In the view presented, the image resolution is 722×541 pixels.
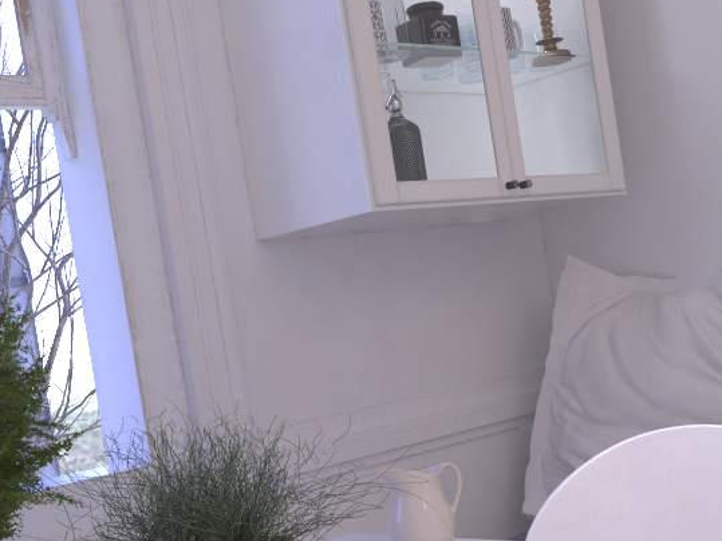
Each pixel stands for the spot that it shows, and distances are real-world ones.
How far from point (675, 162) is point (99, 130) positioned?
136 cm

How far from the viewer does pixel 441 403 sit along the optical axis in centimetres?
289

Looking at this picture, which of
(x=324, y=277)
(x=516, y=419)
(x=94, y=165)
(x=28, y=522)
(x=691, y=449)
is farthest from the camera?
(x=516, y=419)

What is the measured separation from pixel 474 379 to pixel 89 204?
3.46 ft

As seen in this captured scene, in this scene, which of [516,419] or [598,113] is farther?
[516,419]

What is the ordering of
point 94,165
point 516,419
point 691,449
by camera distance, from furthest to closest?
point 516,419
point 94,165
point 691,449

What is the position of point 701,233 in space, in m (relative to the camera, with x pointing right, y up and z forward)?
(0.83, 0.09, 2.84)

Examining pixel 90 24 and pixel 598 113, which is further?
pixel 598 113

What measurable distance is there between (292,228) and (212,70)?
0.39 metres

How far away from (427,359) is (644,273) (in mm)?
602

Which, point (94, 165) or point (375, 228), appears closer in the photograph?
point (94, 165)

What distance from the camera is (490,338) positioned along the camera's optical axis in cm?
304

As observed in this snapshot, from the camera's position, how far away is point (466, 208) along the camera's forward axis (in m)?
2.57

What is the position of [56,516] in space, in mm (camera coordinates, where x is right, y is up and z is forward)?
(-574, -466, 2278)

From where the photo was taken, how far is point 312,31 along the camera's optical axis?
2405 mm

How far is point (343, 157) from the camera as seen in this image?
7.77 feet

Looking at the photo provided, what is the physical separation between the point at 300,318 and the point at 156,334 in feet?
1.13

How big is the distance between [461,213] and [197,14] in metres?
0.71

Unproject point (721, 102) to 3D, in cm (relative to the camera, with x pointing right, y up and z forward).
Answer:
(85, 40, 277)

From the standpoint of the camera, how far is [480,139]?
8.31 ft

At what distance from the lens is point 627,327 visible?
9.38ft

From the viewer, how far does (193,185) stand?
252 centimetres

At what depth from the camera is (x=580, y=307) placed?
296cm
